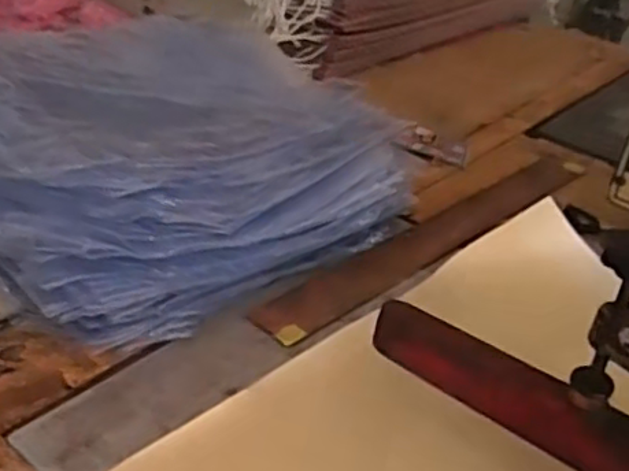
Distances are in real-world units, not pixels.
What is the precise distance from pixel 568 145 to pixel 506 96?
15.3 centimetres

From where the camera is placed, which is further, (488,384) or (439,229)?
(439,229)

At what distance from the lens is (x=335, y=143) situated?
2.253 feet

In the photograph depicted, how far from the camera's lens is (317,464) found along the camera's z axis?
1.552 feet

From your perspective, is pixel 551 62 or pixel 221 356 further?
pixel 551 62

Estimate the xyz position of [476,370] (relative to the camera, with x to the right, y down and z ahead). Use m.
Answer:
(0.098, 0.082, 0.474)

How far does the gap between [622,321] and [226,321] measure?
0.28 m

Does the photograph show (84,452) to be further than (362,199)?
No

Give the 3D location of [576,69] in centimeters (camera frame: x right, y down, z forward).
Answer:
(41.3, -26.3, 124.2)

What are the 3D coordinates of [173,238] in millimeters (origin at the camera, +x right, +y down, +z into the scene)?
(-100, 2, 549)

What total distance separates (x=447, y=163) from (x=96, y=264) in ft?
1.54

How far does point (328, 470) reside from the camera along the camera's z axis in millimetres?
472

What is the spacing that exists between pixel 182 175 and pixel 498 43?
85.0cm

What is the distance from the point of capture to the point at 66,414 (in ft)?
1.59

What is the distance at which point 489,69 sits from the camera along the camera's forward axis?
46.47 inches

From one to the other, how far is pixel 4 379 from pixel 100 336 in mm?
66

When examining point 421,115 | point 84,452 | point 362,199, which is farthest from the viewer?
point 421,115

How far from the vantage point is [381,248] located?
0.71 metres

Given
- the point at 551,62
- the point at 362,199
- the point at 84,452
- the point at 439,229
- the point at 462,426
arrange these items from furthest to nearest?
the point at 551,62, the point at 439,229, the point at 362,199, the point at 462,426, the point at 84,452

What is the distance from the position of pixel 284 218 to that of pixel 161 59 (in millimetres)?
284

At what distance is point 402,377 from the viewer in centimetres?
54.5

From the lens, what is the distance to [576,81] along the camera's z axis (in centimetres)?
120.0

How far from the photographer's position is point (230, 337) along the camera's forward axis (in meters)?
0.56
